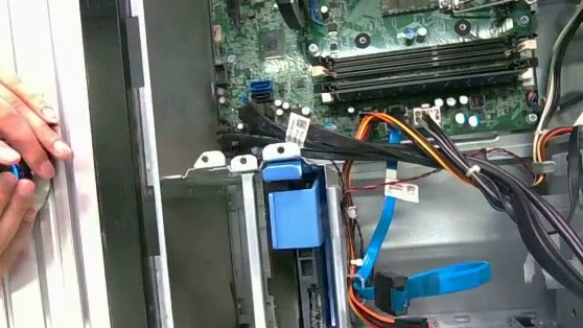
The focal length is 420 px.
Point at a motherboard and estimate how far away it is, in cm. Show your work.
Location: (332, 31)
Endpoints: (213, 38), (529, 38)
Span in the image = 529 − 213 = 316 px
True span ≈ 23.8 cm
Depth = focal length × true span / span in the image = 420 × 23.8 / 316 = 31.6 cm
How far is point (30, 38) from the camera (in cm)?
38.0
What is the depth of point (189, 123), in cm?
26.3
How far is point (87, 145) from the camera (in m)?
0.374
